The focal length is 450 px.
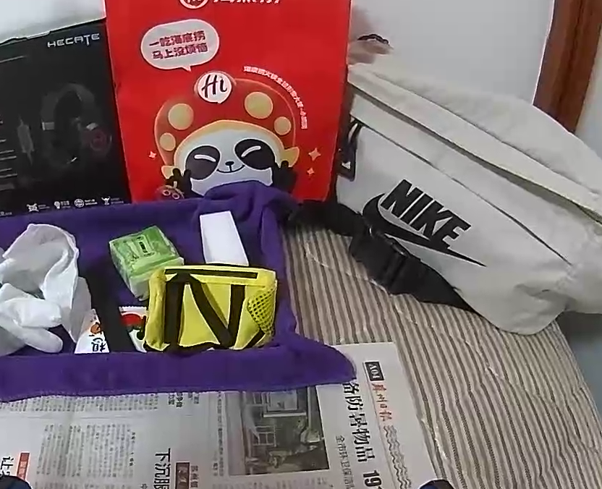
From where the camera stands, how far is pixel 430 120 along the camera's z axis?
0.405 metres

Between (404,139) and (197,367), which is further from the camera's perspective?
(404,139)

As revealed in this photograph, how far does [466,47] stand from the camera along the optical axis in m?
0.549

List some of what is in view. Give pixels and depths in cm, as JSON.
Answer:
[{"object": "glove", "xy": [27, 302], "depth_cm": 31.8}]

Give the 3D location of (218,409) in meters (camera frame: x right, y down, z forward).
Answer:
(-0.061, 0.124, 0.313)

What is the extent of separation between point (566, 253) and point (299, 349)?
9.72 inches

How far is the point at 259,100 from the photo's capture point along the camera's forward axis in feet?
1.442

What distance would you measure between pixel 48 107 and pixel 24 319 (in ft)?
0.801

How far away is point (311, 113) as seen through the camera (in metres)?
0.453

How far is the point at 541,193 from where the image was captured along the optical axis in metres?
0.350

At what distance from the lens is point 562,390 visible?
0.371 m

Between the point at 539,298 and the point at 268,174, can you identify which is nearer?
the point at 539,298

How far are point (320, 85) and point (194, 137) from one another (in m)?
0.141

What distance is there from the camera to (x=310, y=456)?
29.1 centimetres

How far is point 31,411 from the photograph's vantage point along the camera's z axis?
11.31 inches

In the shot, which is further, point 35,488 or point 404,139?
point 404,139

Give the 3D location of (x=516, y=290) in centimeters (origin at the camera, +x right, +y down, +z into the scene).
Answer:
(20.3, 3.2, 38.0)

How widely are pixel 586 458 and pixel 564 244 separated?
19.1 centimetres
